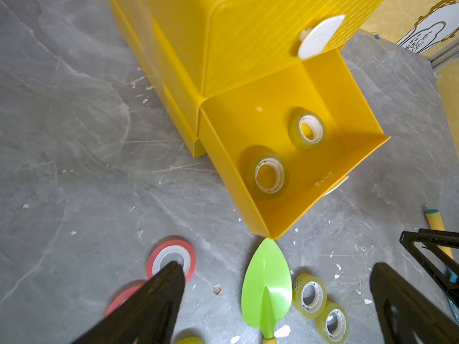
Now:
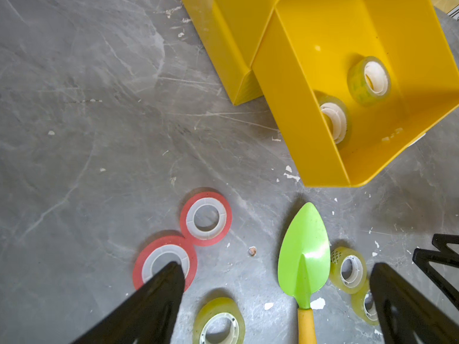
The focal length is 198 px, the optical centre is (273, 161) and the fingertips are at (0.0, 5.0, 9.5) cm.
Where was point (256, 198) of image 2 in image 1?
[219, 239]
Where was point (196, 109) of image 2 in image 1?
[161, 165]
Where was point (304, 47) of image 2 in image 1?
[246, 111]
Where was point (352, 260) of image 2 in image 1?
[313, 285]
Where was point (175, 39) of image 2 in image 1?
[139, 106]
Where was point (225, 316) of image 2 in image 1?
out of view
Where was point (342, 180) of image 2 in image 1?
[265, 232]
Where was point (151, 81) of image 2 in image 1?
[118, 146]
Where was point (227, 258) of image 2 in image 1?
[193, 299]
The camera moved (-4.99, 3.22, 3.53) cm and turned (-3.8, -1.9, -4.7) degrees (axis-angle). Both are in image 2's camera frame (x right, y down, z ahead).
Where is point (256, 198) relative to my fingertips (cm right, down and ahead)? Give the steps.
Match in image 1: (219, 239)
Lens distortion: small
Without the rotation = (219, 239) rotated by (3.8, 1.9, 4.7) degrees = (222, 219)
Shift in x = 222 - 256 = -34 px
Pixels from centre = 222 - 273 = -51 px
Depth = (focal length × move right - pixels from centre × move ahead) / shift = (198 × (-4.99) - (-51) × 3.53) / (-34) = (-988.02 - (-180.03)) / (-34) = -807.99 / (-34) = 23.8 cm
Right of the camera ≈ -2.1 cm
Down from the camera ≈ 4.2 cm
Offset = (right, down, depth) - fingertips = (-2.1, 4.2, 23.8) - (0.0, 5.0, 9.5) = (-2.1, -0.8, 14.3) cm
If I closed now, would that point be between the fingertips? no
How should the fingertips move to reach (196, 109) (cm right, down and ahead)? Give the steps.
Match in image 1: (161, 165)
Lens distortion: small, but non-square pixels can throw off triangulation
Estimated depth ≈ 23.0 cm
Right of the camera ≈ -8.9 cm
Down from the camera ≈ -5.7 cm
Offset = (right, down, depth) - fingertips = (-8.9, -5.7, 23.0) - (0.0, 5.0, 9.5) = (-8.9, -10.7, 13.5) cm
If I closed now, would that point be between the fingertips? no
